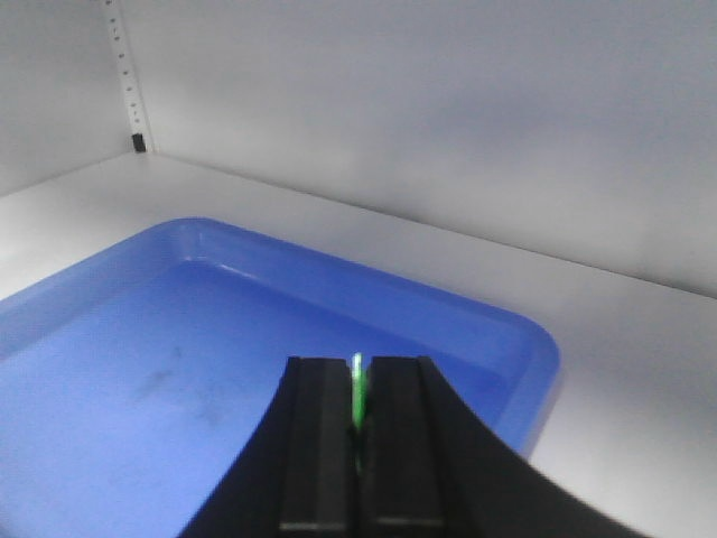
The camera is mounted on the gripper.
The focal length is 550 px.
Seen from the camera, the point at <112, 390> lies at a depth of 32.6 centimetres.
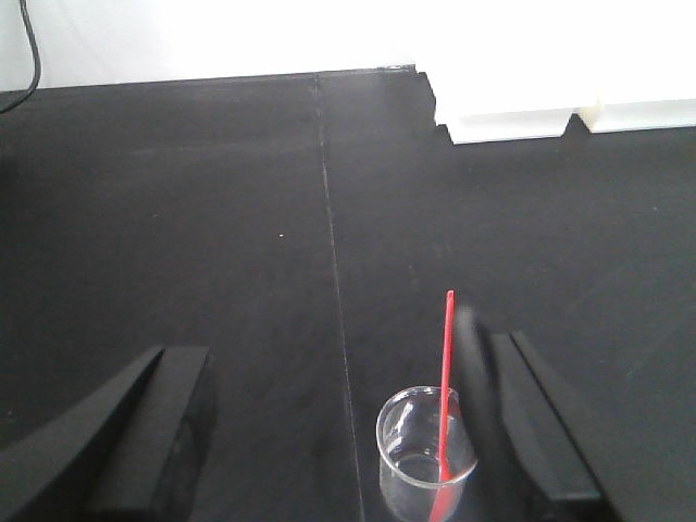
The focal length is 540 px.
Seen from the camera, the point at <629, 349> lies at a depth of 41.8 centimetres.
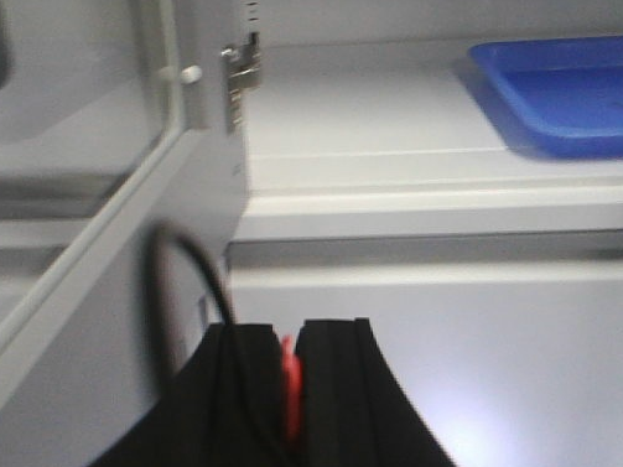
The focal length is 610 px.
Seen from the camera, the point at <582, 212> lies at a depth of 47.3 centimetres.
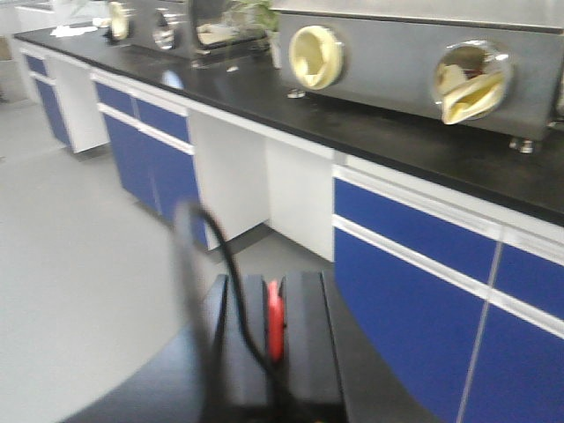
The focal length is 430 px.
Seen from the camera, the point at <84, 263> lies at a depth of 182.9 centimetres.
